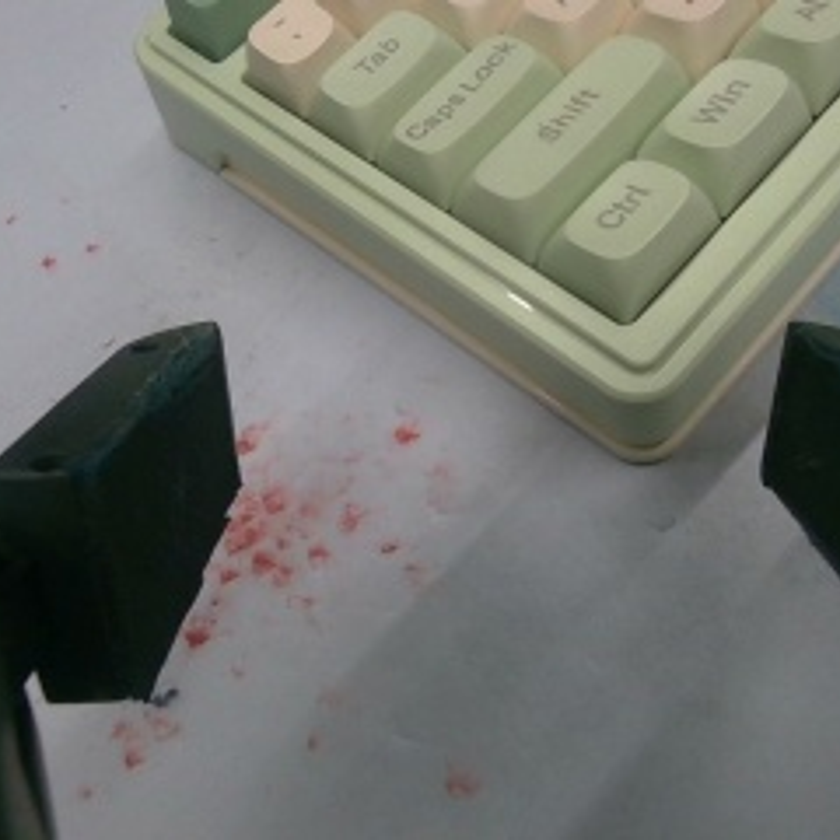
Input: Compared with panning left, does panning the camera right carry more or less chance of the keyboard at <600, 169> blocking the middle of the view?
Options: more | less
Output: more
Input: If you cut the picture in two and binned the half without the Ctrl key at <635, 232>, which half, left or right, did you bin?
Options: left | right
Output: left
